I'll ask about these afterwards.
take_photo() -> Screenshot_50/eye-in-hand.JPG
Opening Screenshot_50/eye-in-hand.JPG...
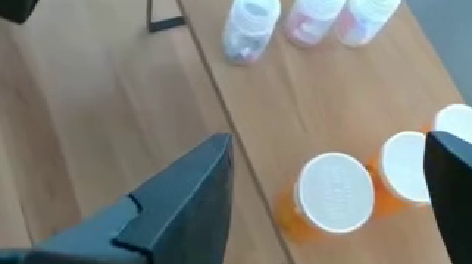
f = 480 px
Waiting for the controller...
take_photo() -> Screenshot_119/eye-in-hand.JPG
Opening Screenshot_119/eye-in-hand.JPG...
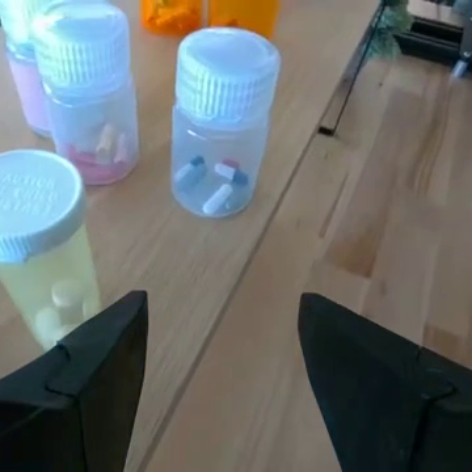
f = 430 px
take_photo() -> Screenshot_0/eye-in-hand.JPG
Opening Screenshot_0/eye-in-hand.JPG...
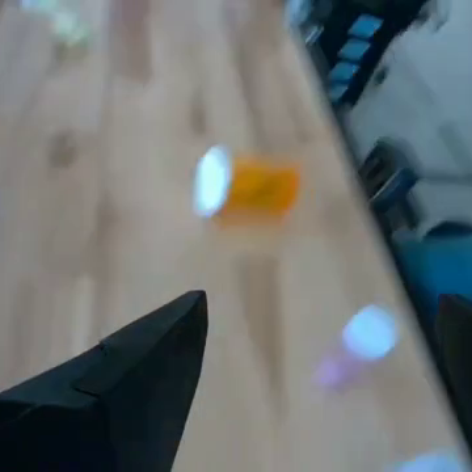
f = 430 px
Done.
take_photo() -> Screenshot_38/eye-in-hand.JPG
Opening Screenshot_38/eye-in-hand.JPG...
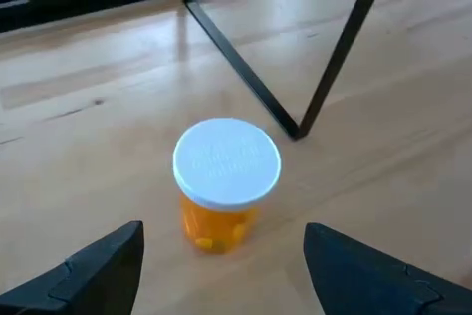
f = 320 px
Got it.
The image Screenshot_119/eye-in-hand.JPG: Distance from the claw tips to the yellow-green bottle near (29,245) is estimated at 0.052 metres.
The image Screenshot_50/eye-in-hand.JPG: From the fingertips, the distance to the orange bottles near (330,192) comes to 0.167 metres.
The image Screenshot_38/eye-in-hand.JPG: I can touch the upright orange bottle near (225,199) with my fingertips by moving 0.001 metres to the left, 0.006 metres up and 0.018 metres forward.
